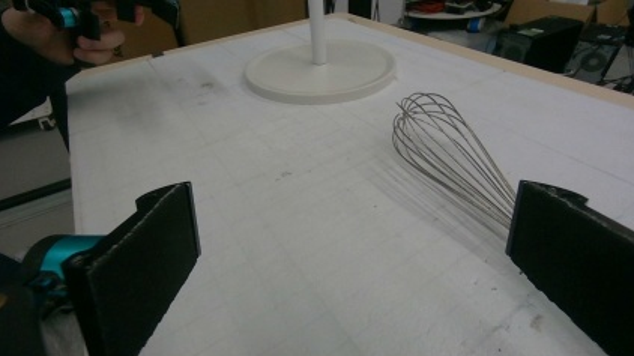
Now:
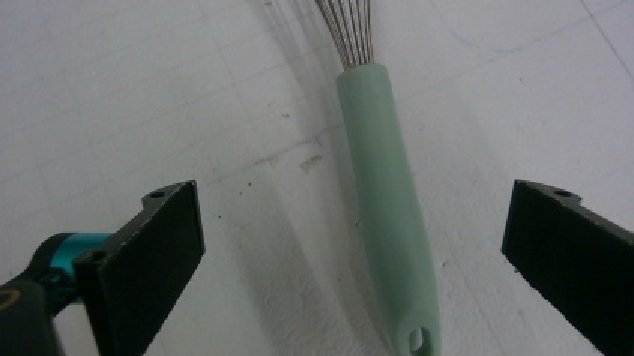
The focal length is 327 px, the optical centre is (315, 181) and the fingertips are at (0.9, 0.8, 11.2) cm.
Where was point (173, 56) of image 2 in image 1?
[388, 261]
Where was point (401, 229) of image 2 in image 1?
out of view
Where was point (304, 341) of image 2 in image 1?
out of view
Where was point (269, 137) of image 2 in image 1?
[491, 307]
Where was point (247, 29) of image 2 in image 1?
[430, 236]
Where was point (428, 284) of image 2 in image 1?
out of view
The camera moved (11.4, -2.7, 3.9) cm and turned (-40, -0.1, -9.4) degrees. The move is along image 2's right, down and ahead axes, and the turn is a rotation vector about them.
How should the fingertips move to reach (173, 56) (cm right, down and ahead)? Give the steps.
Match in image 1: (388, 261)
Lens distortion: small
With the camera's turn undone = (388, 261) rotated by (40, 0.1, 9.4) degrees = (399, 34)
Parallax in x = 399 - 173 = 226 px
Pixels from centre = 399 - 315 = 84 px
Depth = (focal length · move right - pixels from centre · move ahead) / parallax = (327 · 11.4 - 84 · 3.9) / 226 = (3727.8 - 327.6) / 226 = 3400.2 / 226 = 15.0 cm
Right of the camera = (x - centre x) · depth / focal length = (173 - 315) · 15.0 / 327 = -6.5 cm
Down from the camera = (y - centre y) · depth / focal length = (56 - 181) · 15.0 / 327 = -5.7 cm
Offset = (right, down, depth) - fingertips = (-6.5, -5.7, 15.0) - (0.9, 0.8, 11.2) = (-7.4, -6.5, 3.8) cm
Between the fingers? no
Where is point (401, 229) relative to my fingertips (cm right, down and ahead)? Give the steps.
Match in image 1: out of view, so can't triangulate
Estimated depth ≈ 12.3 cm
Right of the camera = (x - centre x) · depth / focal length = (401 - 315) · 12.3 / 327 = 3.2 cm
Down from the camera = (y - centre y) · depth / focal length = (229 - 181) · 12.3 / 327 = 1.8 cm
Offset = (right, down, depth) - fingertips = (3.2, 1.8, 12.3) - (0.9, 0.8, 11.2) = (2.3, 1.0, 1.1) cm
Between the fingers? maybe
